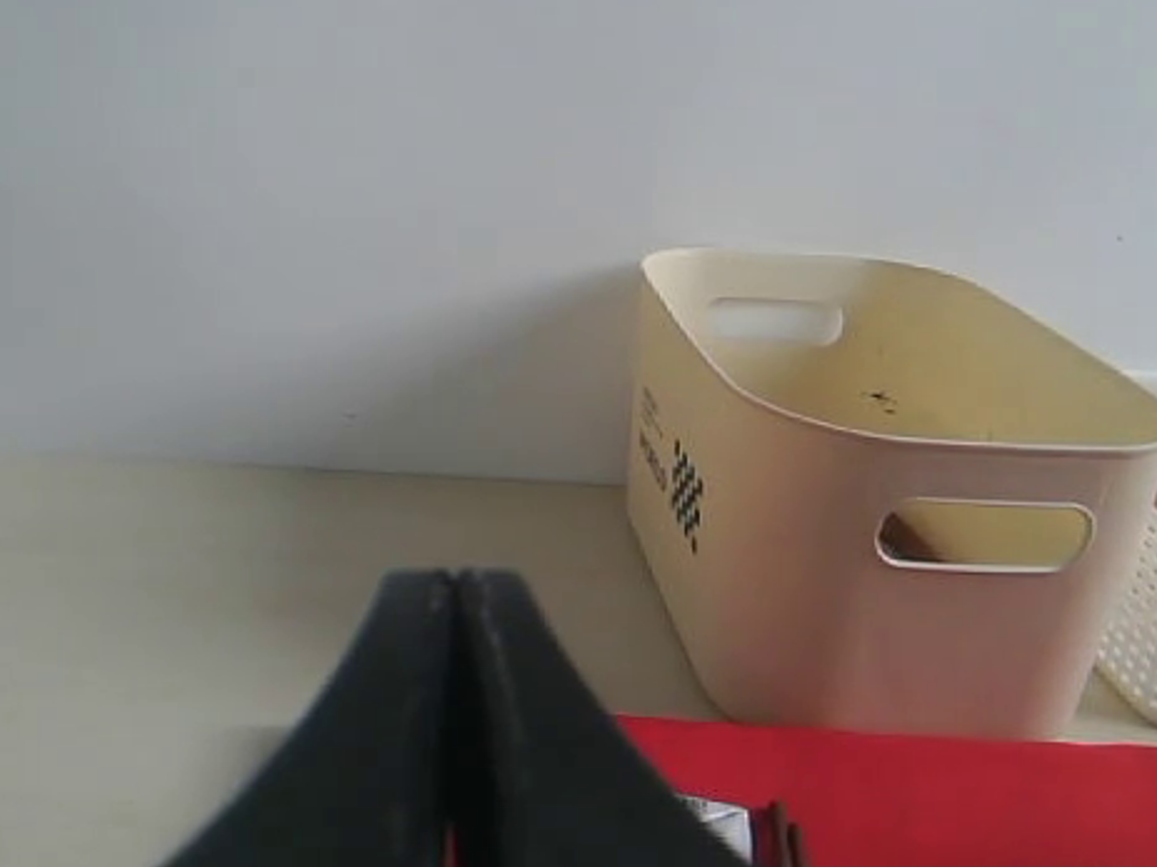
**Would you mind estimating how wide the cream bin is (inches)?**
approximately 9.2 in

